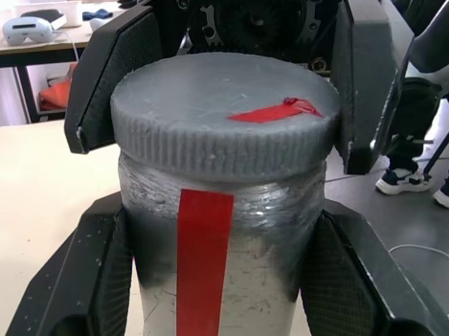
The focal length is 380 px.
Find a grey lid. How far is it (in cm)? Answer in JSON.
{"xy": [173, 106], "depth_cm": 7.0}
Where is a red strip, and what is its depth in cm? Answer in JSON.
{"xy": [206, 212], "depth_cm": 6.8}
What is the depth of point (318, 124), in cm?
6.5
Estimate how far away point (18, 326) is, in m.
0.06
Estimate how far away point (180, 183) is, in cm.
6.6
